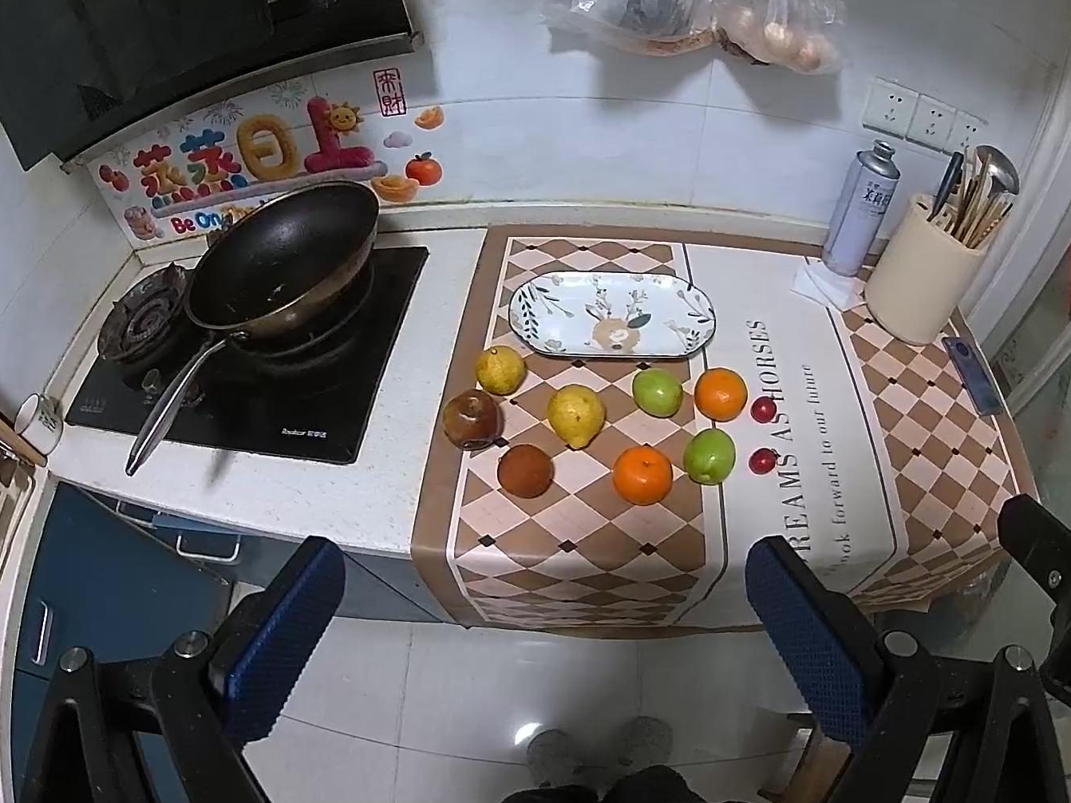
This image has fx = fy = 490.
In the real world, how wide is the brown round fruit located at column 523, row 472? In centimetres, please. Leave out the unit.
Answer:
5.8
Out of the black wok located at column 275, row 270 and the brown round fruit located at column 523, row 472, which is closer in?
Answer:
brown round fruit
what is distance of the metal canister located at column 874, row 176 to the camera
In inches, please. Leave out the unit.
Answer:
22.2
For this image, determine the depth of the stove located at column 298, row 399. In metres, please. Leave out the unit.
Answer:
0.613
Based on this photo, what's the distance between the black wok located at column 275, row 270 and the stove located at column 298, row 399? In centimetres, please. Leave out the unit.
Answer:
23.8
